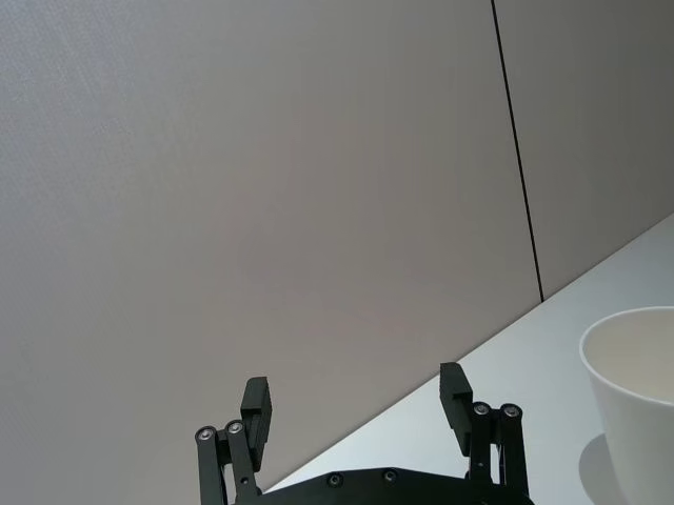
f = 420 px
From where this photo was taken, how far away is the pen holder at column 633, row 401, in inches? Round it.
8 in from the camera.
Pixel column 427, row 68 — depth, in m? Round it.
That's 0.38 m.
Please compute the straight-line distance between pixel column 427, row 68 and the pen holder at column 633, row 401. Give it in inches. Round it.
Around 12 in, point to point.
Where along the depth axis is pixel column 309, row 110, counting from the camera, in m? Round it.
0.33 m, roughly.
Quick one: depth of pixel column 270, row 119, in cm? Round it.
I'd say 32 cm.
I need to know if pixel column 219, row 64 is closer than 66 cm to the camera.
yes
